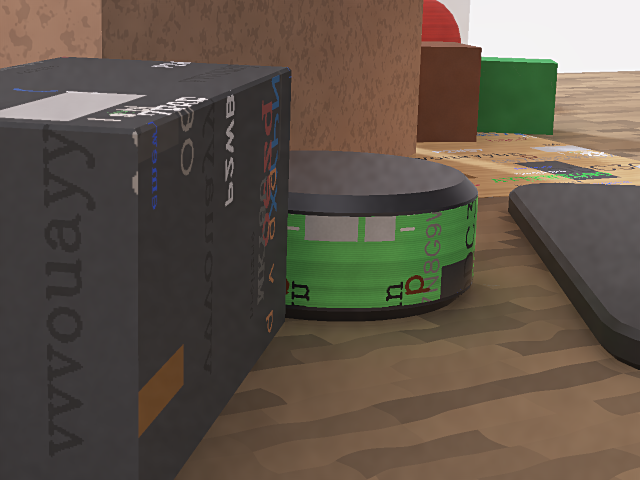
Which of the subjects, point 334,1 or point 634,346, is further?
point 334,1

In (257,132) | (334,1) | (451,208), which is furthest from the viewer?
(334,1)

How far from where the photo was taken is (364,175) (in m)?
0.352

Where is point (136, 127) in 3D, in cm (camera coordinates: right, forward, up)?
(-2.9, 19.2, 1.8)

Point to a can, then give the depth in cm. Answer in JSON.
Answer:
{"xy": [376, 236], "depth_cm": 32.1}

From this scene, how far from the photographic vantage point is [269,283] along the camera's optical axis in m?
0.301

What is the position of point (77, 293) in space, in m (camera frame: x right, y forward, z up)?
(-0.039, 0.197, -0.009)

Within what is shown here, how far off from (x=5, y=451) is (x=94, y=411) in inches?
0.71

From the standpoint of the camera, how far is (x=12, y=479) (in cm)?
20.7

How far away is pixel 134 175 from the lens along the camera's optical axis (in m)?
0.191

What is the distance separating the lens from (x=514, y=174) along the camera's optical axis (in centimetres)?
57.1

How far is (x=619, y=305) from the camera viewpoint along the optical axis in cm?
31.7

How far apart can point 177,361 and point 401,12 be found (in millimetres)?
387

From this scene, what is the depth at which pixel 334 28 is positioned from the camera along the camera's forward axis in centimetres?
50.2

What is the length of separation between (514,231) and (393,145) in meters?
0.153

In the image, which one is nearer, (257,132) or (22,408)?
(22,408)

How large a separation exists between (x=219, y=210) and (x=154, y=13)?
0.138 meters

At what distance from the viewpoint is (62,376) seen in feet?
0.659
